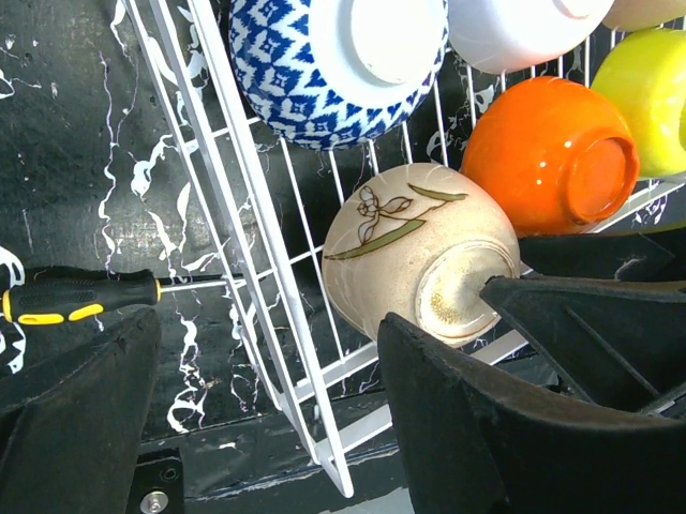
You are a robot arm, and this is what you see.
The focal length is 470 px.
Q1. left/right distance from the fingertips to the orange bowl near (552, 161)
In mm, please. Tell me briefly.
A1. About 165 millimeters to the right.

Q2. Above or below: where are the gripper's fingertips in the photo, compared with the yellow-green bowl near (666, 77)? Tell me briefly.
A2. In the photo, the gripper's fingertips are below the yellow-green bowl near (666, 77).

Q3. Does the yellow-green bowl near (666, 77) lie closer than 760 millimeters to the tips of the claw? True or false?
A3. true

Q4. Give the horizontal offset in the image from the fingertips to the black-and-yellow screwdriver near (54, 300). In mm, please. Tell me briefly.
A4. About 118 millimeters to the left.

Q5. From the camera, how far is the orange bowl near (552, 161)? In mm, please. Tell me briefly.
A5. Somewhere near 268 millimeters.

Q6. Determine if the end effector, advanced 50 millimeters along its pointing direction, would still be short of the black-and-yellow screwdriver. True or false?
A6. true

